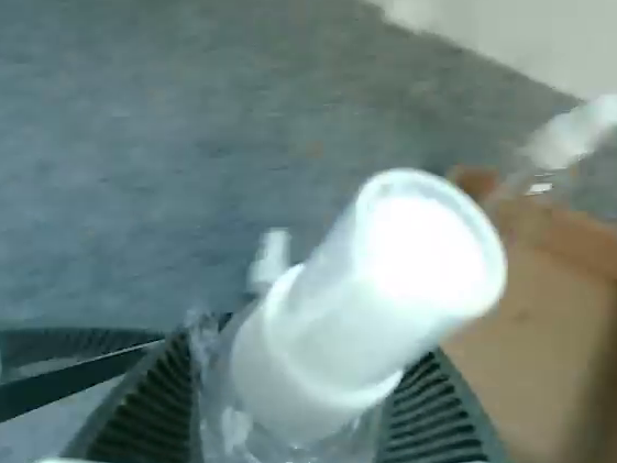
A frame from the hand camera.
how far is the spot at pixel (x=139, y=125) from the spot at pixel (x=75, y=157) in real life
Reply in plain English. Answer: As the crow flies, the spot at pixel (x=75, y=157) to the spot at pixel (x=139, y=125) is 55 mm.
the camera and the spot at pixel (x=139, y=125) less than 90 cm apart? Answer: Yes.
